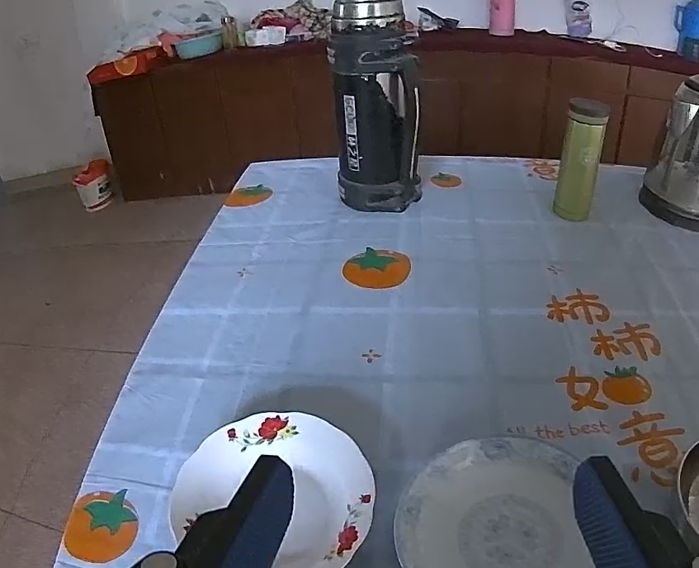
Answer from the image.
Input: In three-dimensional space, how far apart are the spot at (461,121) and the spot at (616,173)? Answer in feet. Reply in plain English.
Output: The 3D distance between the spot at (461,121) and the spot at (616,173) comes to 5.3 feet.
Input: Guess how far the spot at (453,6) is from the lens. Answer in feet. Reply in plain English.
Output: The z-distance from the camera to the spot at (453,6) is 7.8 feet.
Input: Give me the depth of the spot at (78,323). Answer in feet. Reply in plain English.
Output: The distance from the camera to the spot at (78,323) is 6.6 feet.
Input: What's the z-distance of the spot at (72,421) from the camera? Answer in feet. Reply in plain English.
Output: The picture puts the spot at (72,421) at a depth of 5.2 feet.
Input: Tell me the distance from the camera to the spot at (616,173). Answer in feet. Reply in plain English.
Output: By my estimate, the spot at (616,173) is 2.9 feet from the camera.
